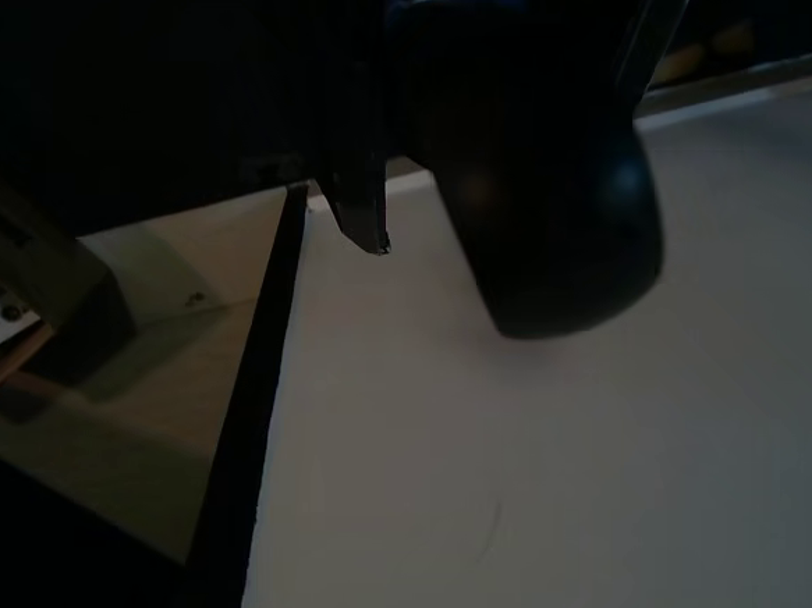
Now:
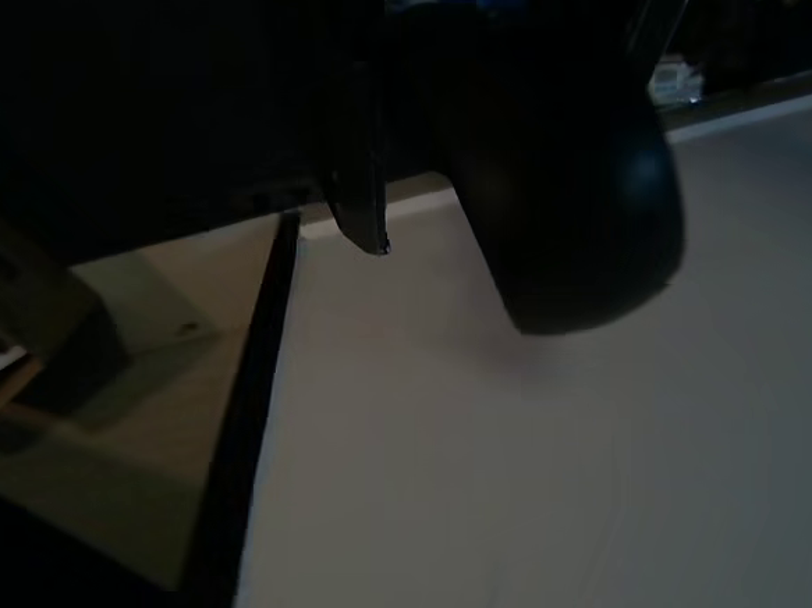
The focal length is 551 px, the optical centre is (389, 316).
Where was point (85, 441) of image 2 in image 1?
[92, 411]
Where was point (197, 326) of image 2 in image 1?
[204, 297]
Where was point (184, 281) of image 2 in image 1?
[192, 253]
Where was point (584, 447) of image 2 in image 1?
[586, 402]
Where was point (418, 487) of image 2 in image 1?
[428, 438]
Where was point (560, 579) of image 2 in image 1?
[563, 517]
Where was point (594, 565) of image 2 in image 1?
[595, 505]
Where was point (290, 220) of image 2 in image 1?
[297, 194]
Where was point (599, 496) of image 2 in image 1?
[601, 445]
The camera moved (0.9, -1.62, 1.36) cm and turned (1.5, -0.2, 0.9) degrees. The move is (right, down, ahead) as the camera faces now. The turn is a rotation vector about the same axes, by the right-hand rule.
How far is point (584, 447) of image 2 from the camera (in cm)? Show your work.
Same point in image 1: (586, 402)
Lens distortion: small
With the camera's turn undone = (586, 402) rotated by (-1.5, 0.2, -0.9) degrees = (590, 414)
Disparity in y = 414 - 447 = -33 px
Pixels from centre = 414 - 316 = 98 px
Depth = (focal length * move down - pixels from centre * move ahead) / disparity = (551 * (-1.62) - 98 * 1.36) / (-33) = (-892.62 - 133.28) / (-33) = -1025.9 / (-33) = 31.1 cm
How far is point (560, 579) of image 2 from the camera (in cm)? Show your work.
Same point in image 1: (563, 517)
Lens distortion: small
With the camera's turn undone = (563, 517) rotated by (-1.5, 0.2, -0.9) degrees = (570, 531)
Disparity in y = 531 - 579 = -48 px
Pixels from centre = 531 - 316 = 215 px
Depth = (focal length * move down - pixels from centre * move ahead) / disparity = (551 * (-1.62) - 215 * 1.36) / (-48) = (-892.62 - 292.4) / (-48) = -1185.02 / (-48) = 24.7 cm
